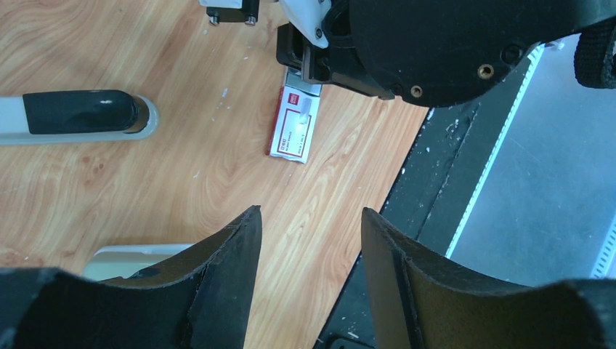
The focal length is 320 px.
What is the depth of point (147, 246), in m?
0.268
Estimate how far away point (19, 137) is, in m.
0.201
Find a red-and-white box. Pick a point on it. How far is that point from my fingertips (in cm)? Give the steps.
Where the fingertips would meet: pixel (310, 214), depth ~ 14.9 cm
Red-and-white box: pixel (300, 94), depth ~ 30.2 cm
Forward = object depth - fingertip depth = 30.2 - 14.9 = 15.3 cm
Right of the fingertips ~ -1.1 cm
Down from the fingertips ~ -9.8 cm
Total distance = sqrt(forward**2 + right**2 + down**2) = sqrt(15.3**2 + (-1.1)**2 + (-9.8)**2) = 18.2 cm
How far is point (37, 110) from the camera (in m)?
0.194
